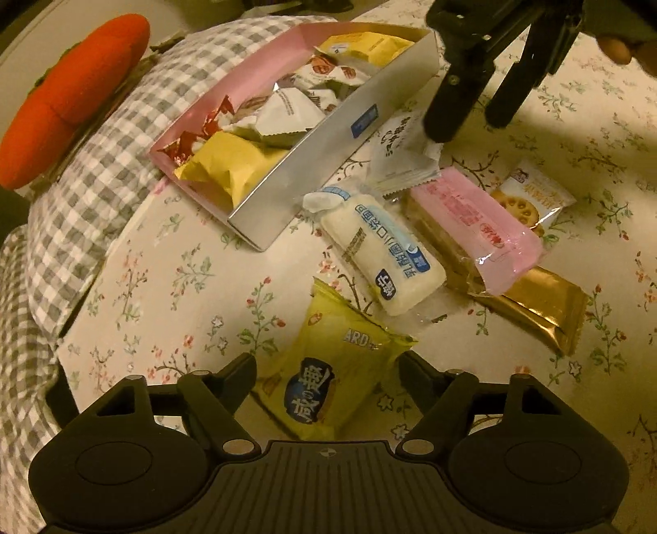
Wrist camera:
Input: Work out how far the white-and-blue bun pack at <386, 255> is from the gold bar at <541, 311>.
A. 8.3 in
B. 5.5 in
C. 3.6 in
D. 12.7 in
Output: C. 3.6 in
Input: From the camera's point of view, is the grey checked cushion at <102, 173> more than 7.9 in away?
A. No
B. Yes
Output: B. Yes
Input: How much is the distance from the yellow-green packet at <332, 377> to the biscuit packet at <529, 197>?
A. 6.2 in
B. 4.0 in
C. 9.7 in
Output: A. 6.2 in
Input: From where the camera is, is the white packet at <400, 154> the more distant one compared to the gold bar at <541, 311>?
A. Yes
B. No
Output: A. Yes
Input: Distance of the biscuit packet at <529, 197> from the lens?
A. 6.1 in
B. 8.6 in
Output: A. 6.1 in
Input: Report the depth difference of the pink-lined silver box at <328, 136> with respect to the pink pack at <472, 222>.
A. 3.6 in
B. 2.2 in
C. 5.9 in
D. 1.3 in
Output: B. 2.2 in
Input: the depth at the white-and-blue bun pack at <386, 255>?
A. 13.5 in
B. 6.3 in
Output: B. 6.3 in
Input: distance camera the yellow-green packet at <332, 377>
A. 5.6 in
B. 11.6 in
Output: A. 5.6 in
